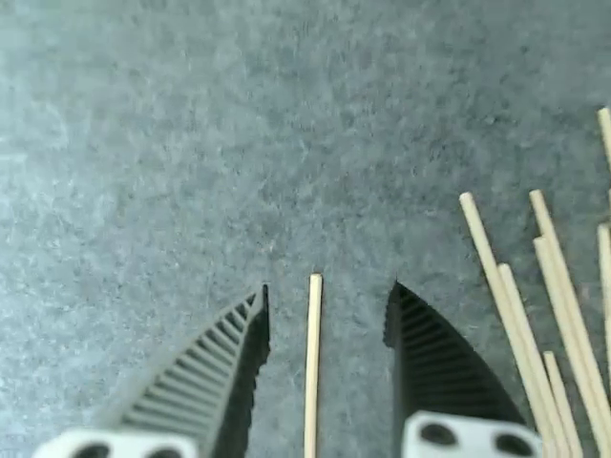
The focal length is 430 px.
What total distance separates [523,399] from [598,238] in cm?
8.7

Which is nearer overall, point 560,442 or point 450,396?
point 450,396

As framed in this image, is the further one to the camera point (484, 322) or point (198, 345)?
point (484, 322)

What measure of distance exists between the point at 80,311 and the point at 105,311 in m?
0.012

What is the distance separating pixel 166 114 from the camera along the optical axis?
0.678ft

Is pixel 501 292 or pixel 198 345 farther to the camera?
pixel 501 292

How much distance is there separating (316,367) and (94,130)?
158 mm

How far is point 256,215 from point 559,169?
147mm

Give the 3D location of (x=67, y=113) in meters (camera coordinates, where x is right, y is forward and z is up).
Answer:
(-0.113, 0.207, 0.056)

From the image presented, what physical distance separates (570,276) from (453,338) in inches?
5.49

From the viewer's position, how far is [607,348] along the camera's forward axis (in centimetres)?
21.1

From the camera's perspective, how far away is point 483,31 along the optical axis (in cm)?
20.4

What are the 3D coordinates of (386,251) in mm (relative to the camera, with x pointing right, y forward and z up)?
(40, 209, -10)

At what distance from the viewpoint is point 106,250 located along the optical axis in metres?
0.210

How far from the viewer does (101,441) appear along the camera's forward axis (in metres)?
0.072

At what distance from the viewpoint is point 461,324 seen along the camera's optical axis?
0.694 ft

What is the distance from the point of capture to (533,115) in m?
0.205

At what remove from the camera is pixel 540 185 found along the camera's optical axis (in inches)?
8.14

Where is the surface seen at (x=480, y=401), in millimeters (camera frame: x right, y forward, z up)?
(34, 84, -33)

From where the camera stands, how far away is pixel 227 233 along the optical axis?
0.208 meters

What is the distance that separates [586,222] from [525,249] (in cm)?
3.2
